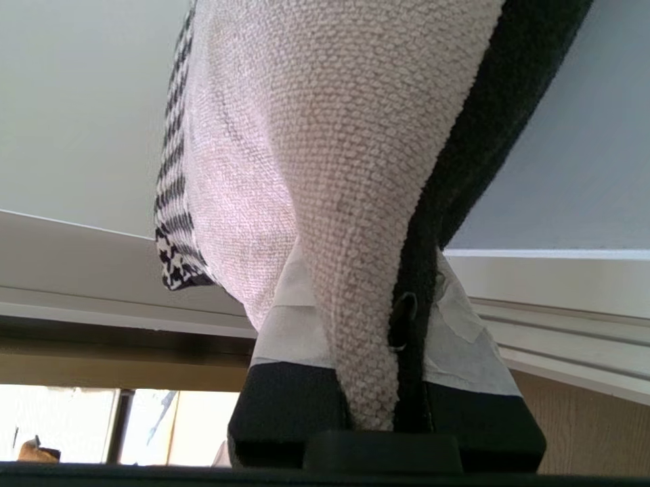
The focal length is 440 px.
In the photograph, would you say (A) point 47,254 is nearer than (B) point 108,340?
Yes

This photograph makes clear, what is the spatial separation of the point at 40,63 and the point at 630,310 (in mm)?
802

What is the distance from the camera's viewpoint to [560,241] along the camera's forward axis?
2.174 feet

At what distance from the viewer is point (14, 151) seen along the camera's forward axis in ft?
1.658

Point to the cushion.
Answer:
(319, 134)

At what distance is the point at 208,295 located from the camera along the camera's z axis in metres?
0.640

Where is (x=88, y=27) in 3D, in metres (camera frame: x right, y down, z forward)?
(-0.297, -0.272, 0.542)

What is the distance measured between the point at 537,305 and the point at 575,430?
197 millimetres

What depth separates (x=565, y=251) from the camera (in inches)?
25.74

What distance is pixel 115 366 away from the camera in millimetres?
678

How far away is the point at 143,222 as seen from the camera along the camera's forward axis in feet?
1.900

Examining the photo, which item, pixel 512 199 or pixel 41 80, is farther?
pixel 512 199

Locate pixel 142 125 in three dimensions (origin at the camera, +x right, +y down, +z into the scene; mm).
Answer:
(-241, -156, 575)

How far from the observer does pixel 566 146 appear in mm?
684

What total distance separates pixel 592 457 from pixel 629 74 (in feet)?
1.834

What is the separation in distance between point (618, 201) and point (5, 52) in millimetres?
804

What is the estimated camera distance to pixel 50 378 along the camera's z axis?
0.629 metres
